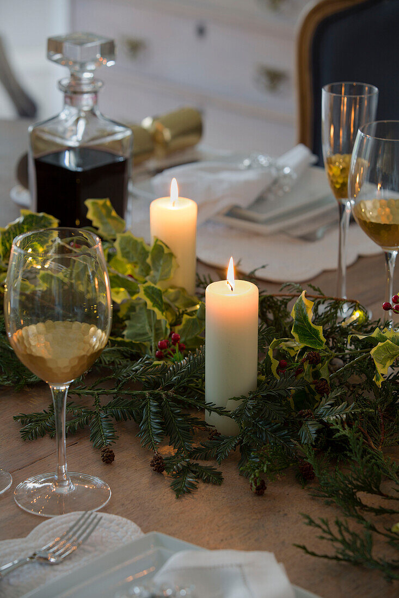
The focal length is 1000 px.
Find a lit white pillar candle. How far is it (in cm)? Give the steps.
Location: (230, 345)
Edges: (224, 434), (231, 257)
Apparent size = sqrt((231 - 224)^2 + (434 - 257)^2) = 177 px
Real size ≈ 15.5 cm
Distance from the camera = focal length * real size / apparent size = 1000 * 15.5 / 177 = 87.6 cm
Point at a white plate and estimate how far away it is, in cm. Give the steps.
Location: (277, 210)
Edges: (129, 190), (336, 208)
Apparent size = sqrt((336 - 129)^2 + (208 - 190)^2) = 208 px
Real size ≈ 27.1 cm
Distance from the camera = focal length * real size / apparent size = 1000 * 27.1 / 208 = 130.3 cm
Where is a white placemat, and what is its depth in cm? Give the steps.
Location: (265, 249)
Edges: (130, 227), (380, 252)
Apparent size = sqrt((380 - 130)^2 + (252 - 227)^2) = 251 px
Real size ≈ 31.3 cm
Distance from the camera = focal length * real size / apparent size = 1000 * 31.3 / 251 = 124.7 cm
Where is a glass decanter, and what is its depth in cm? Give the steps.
Location: (79, 138)
Edges: (76, 225), (83, 33)
Apparent size = sqrt((83 - 76)^2 + (225 - 33)^2) = 192 px
Real size ≈ 22.8 cm
Distance from the camera = focal length * real size / apparent size = 1000 * 22.8 / 192 = 118.8 cm
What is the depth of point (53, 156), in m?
1.185
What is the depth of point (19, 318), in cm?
80.6
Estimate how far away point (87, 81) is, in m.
1.177
